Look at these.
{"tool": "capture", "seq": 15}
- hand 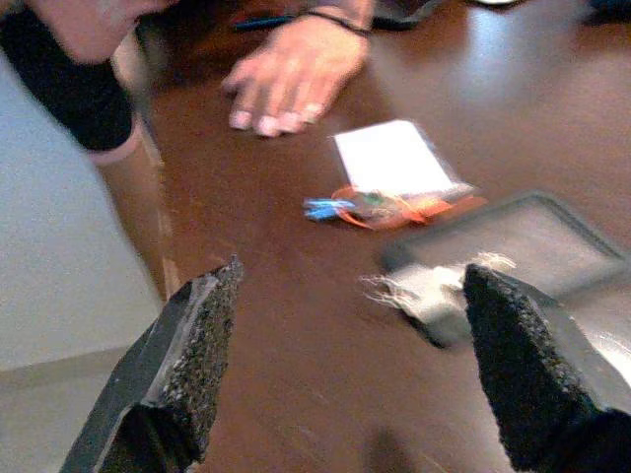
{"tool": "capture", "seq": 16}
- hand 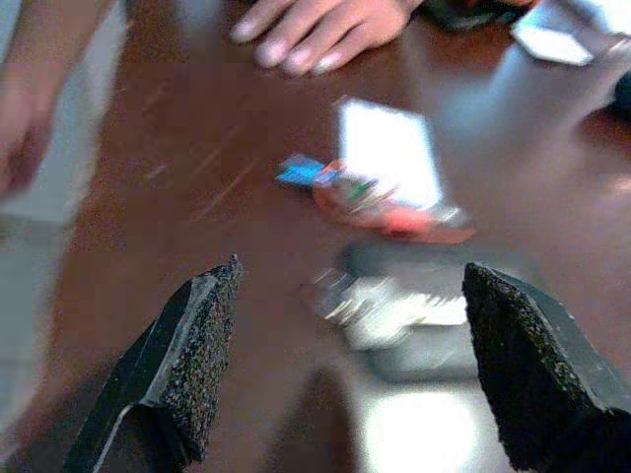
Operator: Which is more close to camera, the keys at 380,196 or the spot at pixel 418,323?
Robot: spot at pixel 418,323
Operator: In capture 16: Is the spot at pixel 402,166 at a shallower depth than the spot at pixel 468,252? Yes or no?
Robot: no
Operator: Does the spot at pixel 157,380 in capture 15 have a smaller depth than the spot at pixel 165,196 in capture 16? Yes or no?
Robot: yes
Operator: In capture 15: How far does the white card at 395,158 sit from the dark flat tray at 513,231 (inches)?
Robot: 4.2
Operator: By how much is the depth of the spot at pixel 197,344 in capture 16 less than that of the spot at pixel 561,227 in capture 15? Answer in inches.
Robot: 5.4
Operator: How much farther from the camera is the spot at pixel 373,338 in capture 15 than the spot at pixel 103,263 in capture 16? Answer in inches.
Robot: 1.1
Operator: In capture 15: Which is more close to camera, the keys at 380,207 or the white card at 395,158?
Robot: keys
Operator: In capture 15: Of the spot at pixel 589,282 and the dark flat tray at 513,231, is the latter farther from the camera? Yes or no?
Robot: yes
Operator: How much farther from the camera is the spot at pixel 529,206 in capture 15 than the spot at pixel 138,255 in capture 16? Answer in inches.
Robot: 2.8
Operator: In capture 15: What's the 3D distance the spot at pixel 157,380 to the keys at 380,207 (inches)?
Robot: 7.9
